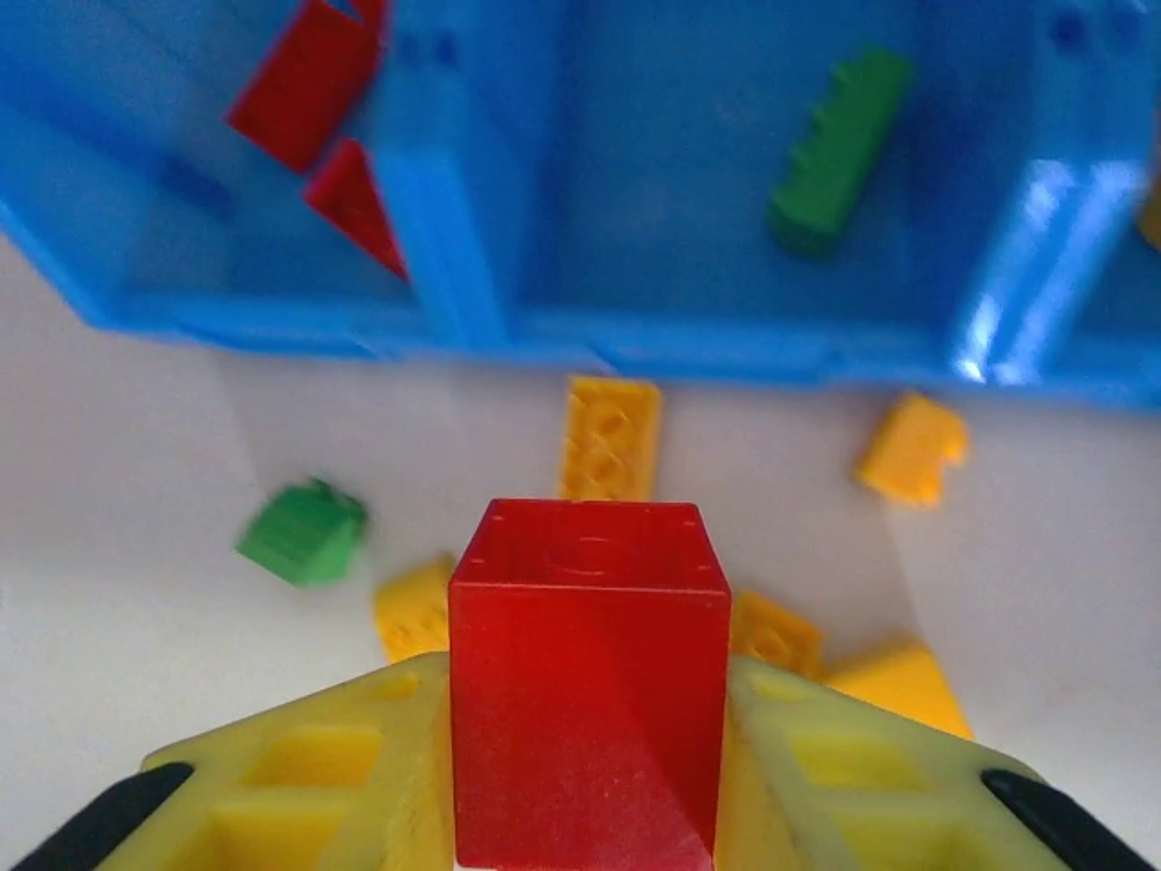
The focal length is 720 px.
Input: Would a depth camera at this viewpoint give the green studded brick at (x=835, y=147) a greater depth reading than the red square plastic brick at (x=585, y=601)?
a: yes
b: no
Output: a: yes
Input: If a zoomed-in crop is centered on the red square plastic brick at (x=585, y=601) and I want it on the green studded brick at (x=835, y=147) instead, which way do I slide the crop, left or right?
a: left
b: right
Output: b: right
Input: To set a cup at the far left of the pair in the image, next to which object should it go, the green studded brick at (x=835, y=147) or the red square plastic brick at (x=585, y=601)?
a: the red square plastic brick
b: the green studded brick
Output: a: the red square plastic brick
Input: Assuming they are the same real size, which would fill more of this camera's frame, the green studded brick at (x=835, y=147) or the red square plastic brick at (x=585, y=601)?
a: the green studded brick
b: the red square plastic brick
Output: b: the red square plastic brick
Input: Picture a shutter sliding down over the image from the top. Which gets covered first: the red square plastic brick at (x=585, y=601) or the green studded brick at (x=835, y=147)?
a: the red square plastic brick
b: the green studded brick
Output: b: the green studded brick
